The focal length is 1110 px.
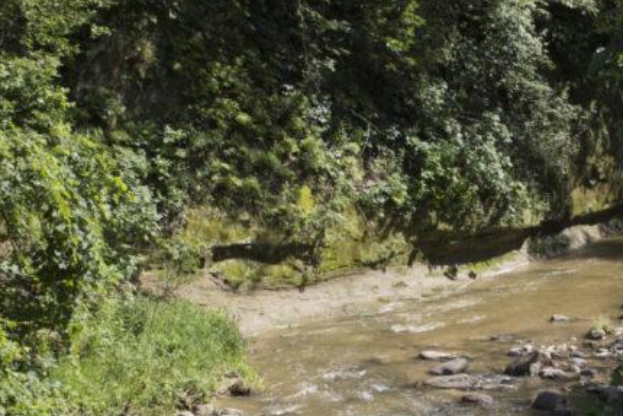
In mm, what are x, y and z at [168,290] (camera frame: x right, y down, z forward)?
(-1718, 1003, 13499)

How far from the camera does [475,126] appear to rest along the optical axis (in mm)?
18740

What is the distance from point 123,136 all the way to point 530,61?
826 cm

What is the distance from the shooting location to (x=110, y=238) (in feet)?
40.0

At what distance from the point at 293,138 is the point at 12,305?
736 centimetres

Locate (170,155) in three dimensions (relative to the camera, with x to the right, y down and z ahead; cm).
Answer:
(-186, -68, 1492)

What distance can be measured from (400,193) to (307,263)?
2.05m

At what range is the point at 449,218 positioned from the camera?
17771 mm

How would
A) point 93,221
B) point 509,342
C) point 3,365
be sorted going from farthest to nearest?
point 509,342, point 93,221, point 3,365

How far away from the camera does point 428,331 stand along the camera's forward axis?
14.0 meters

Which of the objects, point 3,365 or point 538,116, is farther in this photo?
point 538,116

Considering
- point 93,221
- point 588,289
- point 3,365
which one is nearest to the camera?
point 3,365

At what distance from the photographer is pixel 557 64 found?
70.5 ft

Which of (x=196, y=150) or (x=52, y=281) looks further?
(x=196, y=150)

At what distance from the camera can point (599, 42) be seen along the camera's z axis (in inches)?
862

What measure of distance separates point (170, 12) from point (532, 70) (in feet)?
22.2

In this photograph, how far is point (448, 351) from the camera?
12.8 meters

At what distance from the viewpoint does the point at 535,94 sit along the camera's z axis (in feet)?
65.0

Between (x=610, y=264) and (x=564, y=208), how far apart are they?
210cm

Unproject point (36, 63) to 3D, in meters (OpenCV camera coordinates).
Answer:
(-2.82, -1.48, 11.78)

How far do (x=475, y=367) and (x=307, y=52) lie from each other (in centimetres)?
701

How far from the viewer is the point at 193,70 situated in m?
16.1

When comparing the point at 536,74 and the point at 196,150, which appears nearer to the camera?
the point at 196,150
